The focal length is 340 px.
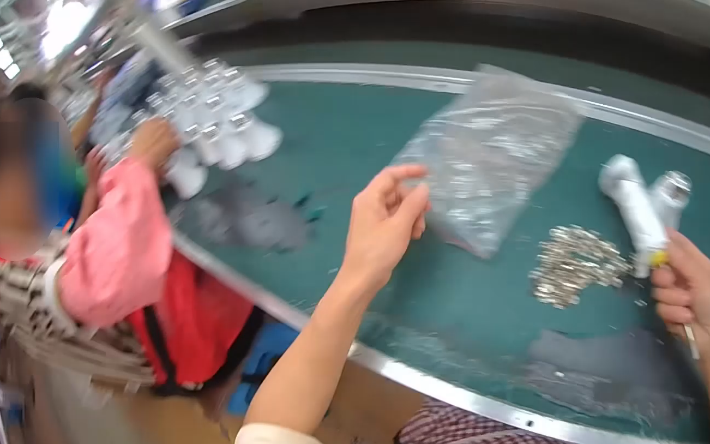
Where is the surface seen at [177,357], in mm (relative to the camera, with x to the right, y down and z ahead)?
(-387, 291, 603)

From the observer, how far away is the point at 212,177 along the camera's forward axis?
59.8 cm

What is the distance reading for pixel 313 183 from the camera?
47.9 centimetres

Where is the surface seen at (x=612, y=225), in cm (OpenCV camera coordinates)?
(27.2, 0.8, 27.9)

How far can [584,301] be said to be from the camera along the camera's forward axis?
0.27 meters

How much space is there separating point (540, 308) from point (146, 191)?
0.50 m

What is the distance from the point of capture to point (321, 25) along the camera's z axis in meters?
1.01

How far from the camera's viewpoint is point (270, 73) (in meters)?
0.59

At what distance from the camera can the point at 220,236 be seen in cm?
51.9

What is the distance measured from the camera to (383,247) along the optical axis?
0.902 ft

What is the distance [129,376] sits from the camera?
517 mm

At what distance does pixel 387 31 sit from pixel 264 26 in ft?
1.58

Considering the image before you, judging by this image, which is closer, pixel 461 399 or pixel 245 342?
pixel 461 399

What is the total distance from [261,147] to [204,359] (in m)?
0.46

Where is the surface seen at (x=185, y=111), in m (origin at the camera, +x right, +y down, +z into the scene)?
(-0.370, -0.229, 0.626)

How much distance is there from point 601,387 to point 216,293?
0.69 meters

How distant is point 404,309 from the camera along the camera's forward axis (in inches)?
13.93

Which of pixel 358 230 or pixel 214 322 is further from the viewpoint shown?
pixel 214 322

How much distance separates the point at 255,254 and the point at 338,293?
0.23m

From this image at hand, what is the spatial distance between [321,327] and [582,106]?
392 millimetres

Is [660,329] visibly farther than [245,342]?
No
